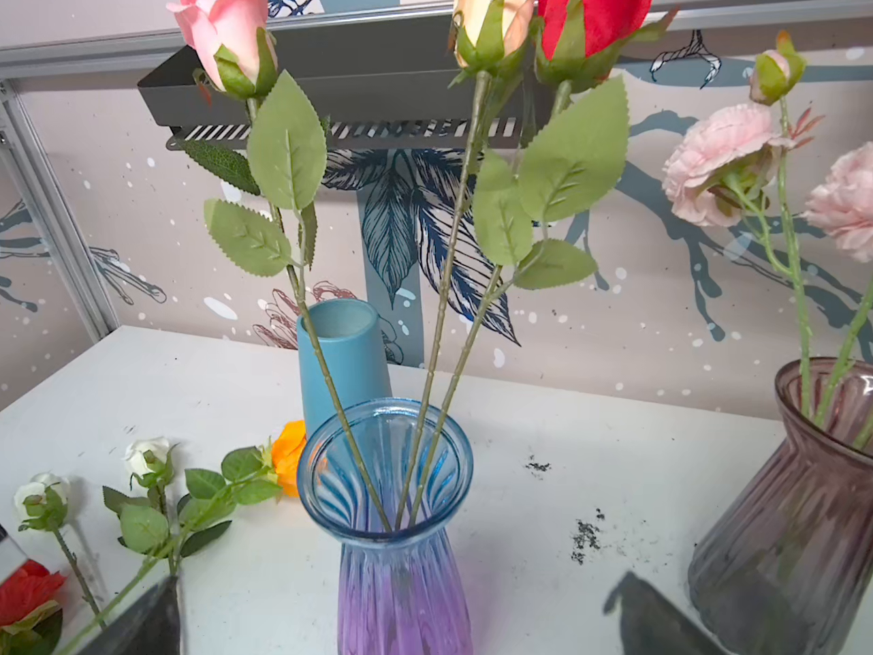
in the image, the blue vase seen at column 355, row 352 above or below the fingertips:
Above
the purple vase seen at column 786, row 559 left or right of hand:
Right
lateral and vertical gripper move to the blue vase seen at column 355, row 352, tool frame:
Left 3.3 centimeters / down 9.2 centimeters
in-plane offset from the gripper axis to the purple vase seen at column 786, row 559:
Right 27.1 centimeters / down 18.3 centimeters
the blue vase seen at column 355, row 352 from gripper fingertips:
29.2 centimeters
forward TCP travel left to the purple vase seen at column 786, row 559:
15.6 centimeters
